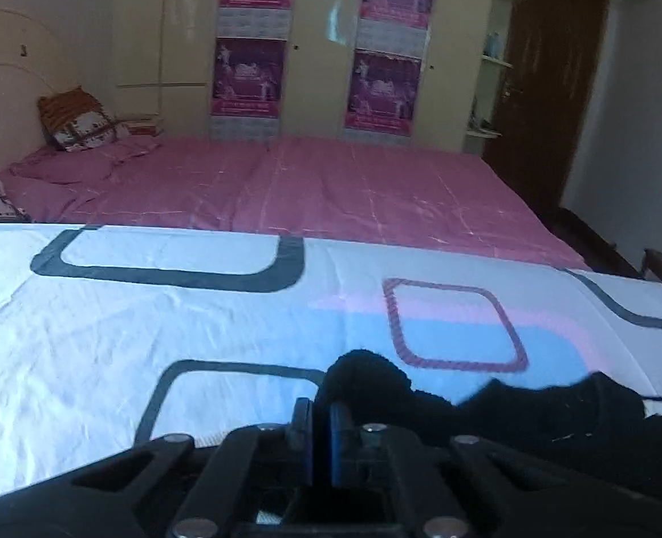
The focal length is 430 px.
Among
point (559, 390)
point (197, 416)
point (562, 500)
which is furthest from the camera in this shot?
point (559, 390)

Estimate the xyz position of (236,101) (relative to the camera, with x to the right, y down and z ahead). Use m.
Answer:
(-0.509, -0.930, 2.172)

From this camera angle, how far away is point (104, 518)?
5.3cm

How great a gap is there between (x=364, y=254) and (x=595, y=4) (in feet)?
11.366

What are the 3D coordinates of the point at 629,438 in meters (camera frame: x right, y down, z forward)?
(0.198, 0.106, 0.210)

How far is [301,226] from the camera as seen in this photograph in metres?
0.994

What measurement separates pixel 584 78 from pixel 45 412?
11.832ft

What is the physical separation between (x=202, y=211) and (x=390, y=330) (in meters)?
0.924

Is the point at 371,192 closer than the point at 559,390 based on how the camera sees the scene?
No

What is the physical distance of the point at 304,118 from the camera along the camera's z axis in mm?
2260

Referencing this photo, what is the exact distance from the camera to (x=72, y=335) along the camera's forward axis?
0.245 meters

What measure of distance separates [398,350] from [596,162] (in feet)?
11.003

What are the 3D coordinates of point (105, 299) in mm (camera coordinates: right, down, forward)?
(-168, 20, 285)

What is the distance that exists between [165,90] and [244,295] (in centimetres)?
221.1

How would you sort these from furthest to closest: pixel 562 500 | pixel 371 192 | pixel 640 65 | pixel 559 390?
pixel 640 65 → pixel 371 192 → pixel 559 390 → pixel 562 500

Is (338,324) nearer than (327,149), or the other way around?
(338,324)

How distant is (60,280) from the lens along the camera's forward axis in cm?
29.8

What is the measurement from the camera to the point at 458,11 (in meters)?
2.006

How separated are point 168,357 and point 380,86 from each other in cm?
227.2

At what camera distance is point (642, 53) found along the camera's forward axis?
6.979ft

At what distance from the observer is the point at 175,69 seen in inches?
80.13

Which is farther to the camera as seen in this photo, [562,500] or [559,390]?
[559,390]

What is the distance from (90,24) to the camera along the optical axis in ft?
5.200
